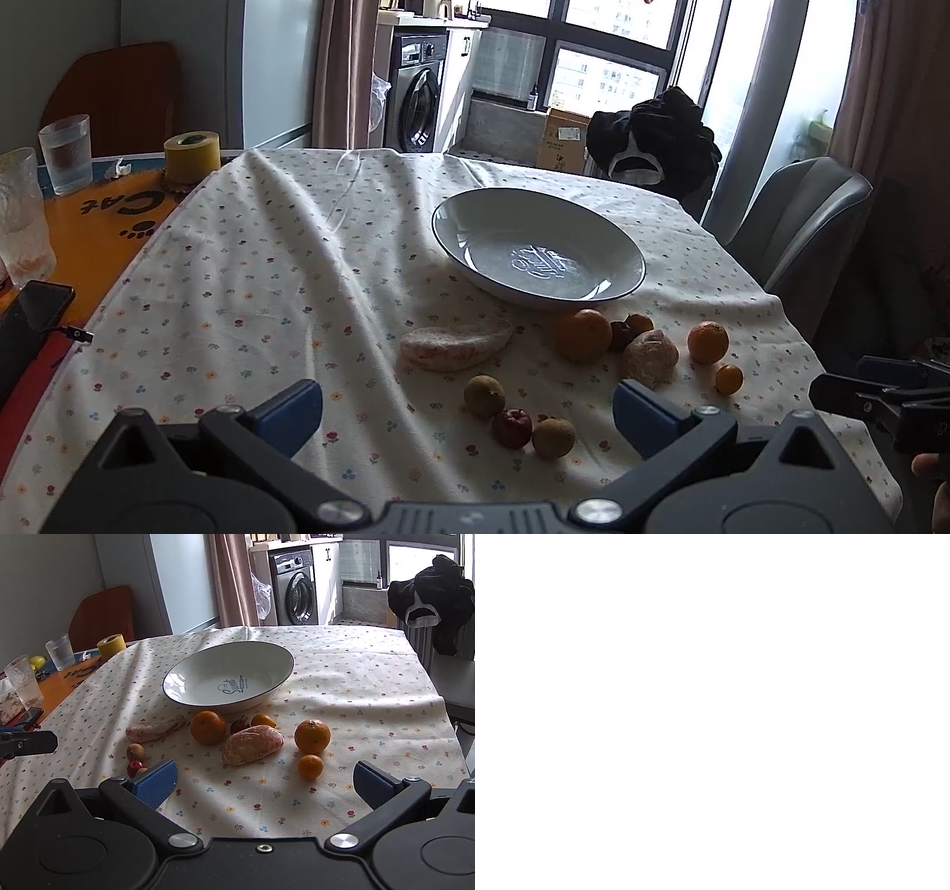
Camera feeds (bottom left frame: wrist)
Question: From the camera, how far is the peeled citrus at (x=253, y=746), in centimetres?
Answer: about 30.0 cm

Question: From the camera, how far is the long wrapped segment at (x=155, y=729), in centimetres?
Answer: about 34.1 cm

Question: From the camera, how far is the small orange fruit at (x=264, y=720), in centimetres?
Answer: about 33.0 cm

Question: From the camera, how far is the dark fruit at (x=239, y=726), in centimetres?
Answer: about 32.8 cm

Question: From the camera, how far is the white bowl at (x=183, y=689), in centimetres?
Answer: about 42.7 cm

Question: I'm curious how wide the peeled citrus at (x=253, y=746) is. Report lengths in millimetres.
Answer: about 38 mm

